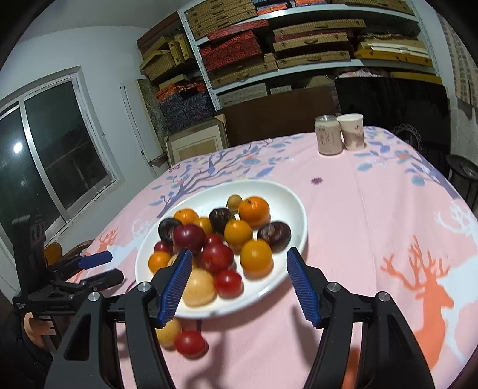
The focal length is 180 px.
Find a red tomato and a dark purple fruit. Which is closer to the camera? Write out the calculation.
Red tomato: at (228, 282), depth ≈ 17.6 cm
Dark purple fruit: at (276, 232), depth ≈ 21.6 cm
Compare the depths: 17.6 < 21.6
Answer: red tomato
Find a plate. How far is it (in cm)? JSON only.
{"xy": [286, 206], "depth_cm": 26.3}
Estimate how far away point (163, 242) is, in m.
0.25
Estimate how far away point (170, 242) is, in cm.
24.8
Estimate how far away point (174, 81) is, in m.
1.40
